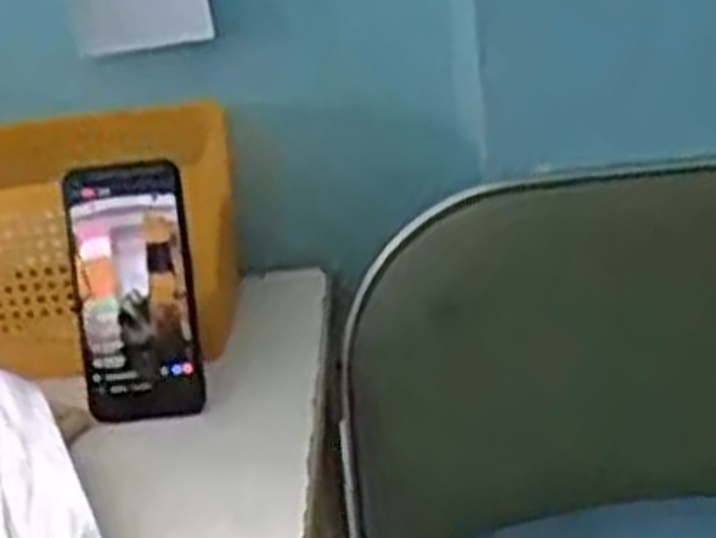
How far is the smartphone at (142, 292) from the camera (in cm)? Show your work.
Edge pixels: (119, 163), (150, 419)
Real span parallel to the image plane: about 16.5 cm
Apparent span = sqrt((150 - 119)^2 + (419 - 163)^2) = 258 px
Focal length: about 1270 px
Depth = focal length * real span / apparent span = 1270 * 16.5 / 258 = 81.2 cm
